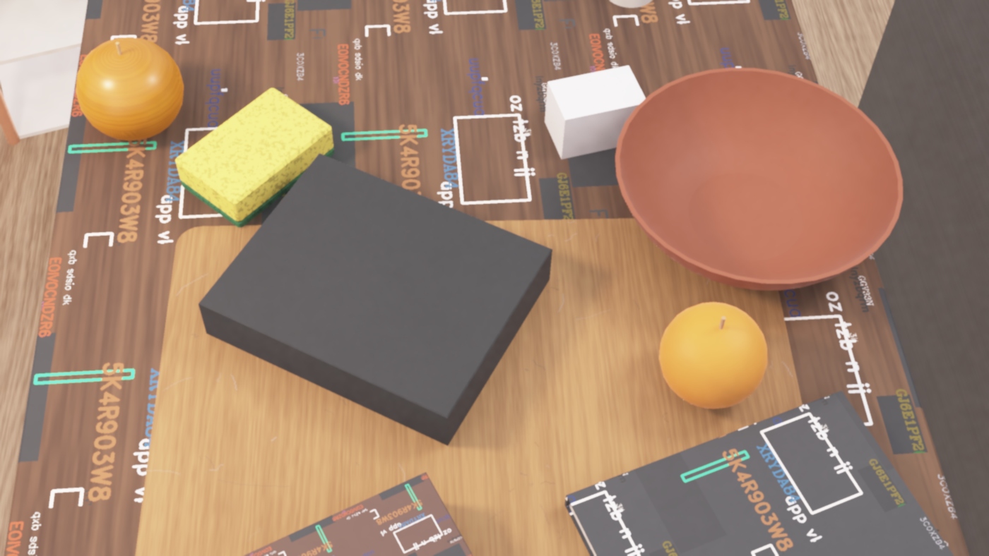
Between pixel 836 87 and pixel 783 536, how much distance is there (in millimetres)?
1338

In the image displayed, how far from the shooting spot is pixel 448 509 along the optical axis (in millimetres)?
770

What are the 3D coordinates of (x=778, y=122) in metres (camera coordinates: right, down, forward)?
(0.201, -0.110, 0.929)

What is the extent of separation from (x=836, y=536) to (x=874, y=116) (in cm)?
107.5

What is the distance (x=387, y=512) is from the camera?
0.73 meters

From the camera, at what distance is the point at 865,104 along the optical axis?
68.84 inches

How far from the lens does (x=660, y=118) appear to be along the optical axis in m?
0.91

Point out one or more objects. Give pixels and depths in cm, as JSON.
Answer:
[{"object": "bowl", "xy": [758, 178], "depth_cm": 92.4}, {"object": "block", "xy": [590, 110], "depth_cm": 90.9}]

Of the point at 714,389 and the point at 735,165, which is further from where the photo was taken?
the point at 735,165

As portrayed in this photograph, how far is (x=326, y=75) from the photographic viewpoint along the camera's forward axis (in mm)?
981

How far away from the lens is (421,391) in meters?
0.78

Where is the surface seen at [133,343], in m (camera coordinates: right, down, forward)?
(-0.230, 0.042, 0.835)

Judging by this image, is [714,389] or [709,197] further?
[709,197]

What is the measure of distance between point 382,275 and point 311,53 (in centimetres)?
24.7

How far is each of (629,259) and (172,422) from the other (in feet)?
1.03

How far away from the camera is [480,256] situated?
0.84 meters

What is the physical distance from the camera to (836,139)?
91.2cm
